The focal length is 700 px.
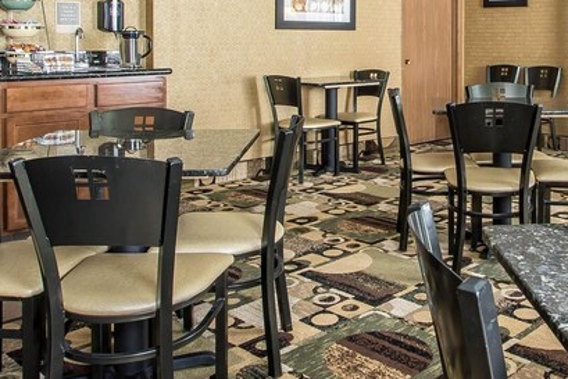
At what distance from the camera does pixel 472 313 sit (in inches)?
35.0

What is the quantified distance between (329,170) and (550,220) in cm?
241

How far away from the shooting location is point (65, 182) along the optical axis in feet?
6.62

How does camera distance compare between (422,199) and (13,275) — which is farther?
(422,199)

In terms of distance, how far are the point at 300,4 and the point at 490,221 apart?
10.4 feet

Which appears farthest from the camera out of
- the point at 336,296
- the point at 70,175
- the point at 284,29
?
the point at 284,29

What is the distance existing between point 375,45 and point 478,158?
288cm

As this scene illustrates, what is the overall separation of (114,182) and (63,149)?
3.28 ft

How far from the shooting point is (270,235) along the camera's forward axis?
8.72 ft

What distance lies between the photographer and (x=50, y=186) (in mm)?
2030

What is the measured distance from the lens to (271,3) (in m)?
6.35

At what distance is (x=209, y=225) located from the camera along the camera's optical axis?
280 cm

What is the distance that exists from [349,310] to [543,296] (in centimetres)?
207

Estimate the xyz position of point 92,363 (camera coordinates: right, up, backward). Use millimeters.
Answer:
(-515, -469, -2183)

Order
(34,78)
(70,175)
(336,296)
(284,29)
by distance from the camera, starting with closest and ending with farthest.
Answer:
(70,175)
(336,296)
(34,78)
(284,29)

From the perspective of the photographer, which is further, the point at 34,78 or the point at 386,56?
the point at 386,56

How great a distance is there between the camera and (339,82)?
635 centimetres

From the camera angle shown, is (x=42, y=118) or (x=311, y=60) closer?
(x=42, y=118)

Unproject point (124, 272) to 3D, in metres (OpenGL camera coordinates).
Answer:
(-0.47, -0.24, -2.32)

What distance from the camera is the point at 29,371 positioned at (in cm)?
235

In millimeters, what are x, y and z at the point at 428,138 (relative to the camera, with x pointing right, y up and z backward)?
(1691, 598, -8056)

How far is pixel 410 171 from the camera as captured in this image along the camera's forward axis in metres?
4.00

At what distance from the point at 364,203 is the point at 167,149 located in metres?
2.60
